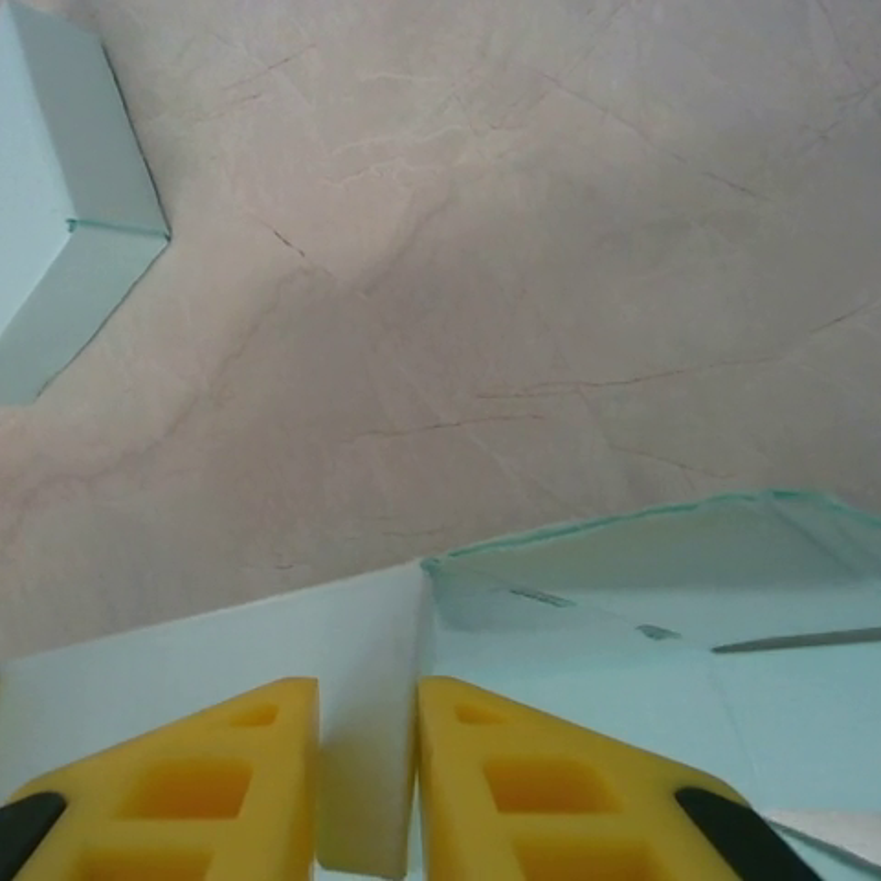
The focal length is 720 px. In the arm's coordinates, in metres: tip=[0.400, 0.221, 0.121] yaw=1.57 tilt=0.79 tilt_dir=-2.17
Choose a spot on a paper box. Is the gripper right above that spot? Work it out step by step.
Paper box: at (694, 643)
Where the gripper would land: (366, 714)
Gap right in the picture: about 0.014 m
Gap up in the picture: about -0.012 m (as if seen from straight overhead; perspective puts the point's pixel above the landing spot)
Picture right, in the arm's axes = (cos(yaw), sin(yaw)) = (cos(1.57), sin(1.57)) = (0.001, 1.000)
Picture up, in the arm's axes = (-sin(yaw), cos(yaw)) = (-1.000, 0.001)
Move = gap right * picture right + gap up * picture up = 0.014 * (0.001, 1.000) + (-0.012) * (-1.000, 0.001) = (0.012, 0.014) m
Goal = tip + move = (0.400, 0.221) + (0.012, 0.014) = (0.412, 0.235) m
Distance to move = sqrt(0.012^2 + 0.014^2) = 0.018 m
Lined up (within 0.02 m)? 0.018 < 0.02, so yes
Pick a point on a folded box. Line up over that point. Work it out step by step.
Folded box: at (33, 230)
Where the gripper would land: (366, 714)
Gap right in the picture: about -0.217 m
Gap up in the picture: about 0.110 m
Picture right, in the arm's axes = (cos(yaw), sin(yaw)) = (cos(1.57), sin(1.57)) = (0.001, 1.000)
Picture up, in the arm's axes = (-sin(yaw), cos(yaw)) = (-1.000, 0.001)
Move = gap right * picture right + gap up * picture up = -0.217 * (0.001, 1.000) + 0.110 * (-1.000, 0.001) = (-0.110, -0.217) m
Goal = tip + move = (0.400, 0.221) + (-0.110, -0.217) = (0.290, 0.004) m
Distance to move = sqrt((-0.110)^2 + (-0.217)^2) = 0.243 m
Lined up already (within 0.02 m)? 0.243 >= 0.02, so no
